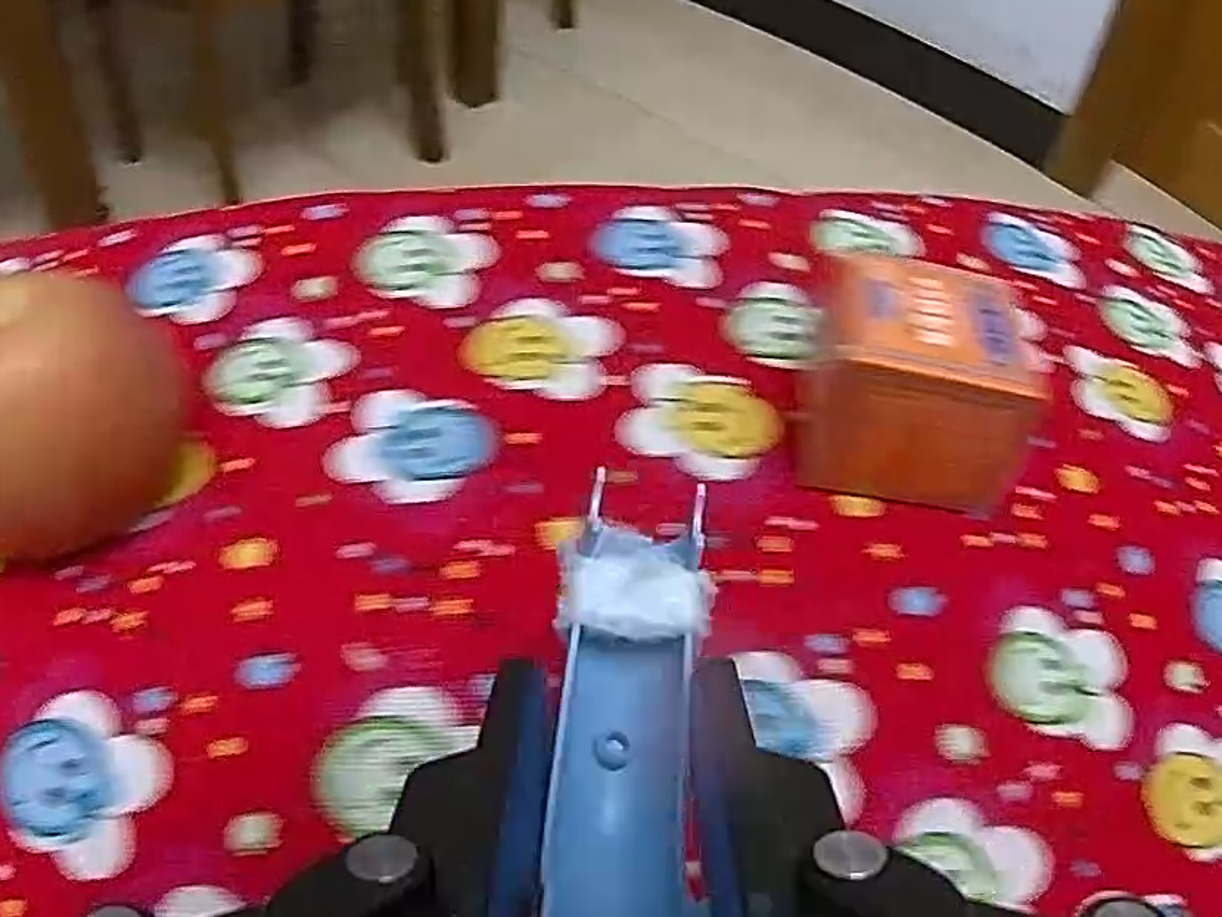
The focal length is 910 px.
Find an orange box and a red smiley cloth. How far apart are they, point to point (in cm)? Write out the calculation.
Orange box: pixel (929, 386), depth: about 19.3 cm
Red smiley cloth: pixel (1215, 678), depth: about 19.4 cm
Difference across the image: about 11.2 cm
Depth difference = 19.4 - 19.3 = 0.1 cm
Straight-line distance = sqrt(difference across the image^2 + depth difference^2) = sqrt(11.2^2 + 0.1^2) = 11.2 cm
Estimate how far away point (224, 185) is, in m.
1.01
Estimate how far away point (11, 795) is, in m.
0.15
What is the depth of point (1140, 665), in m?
0.20
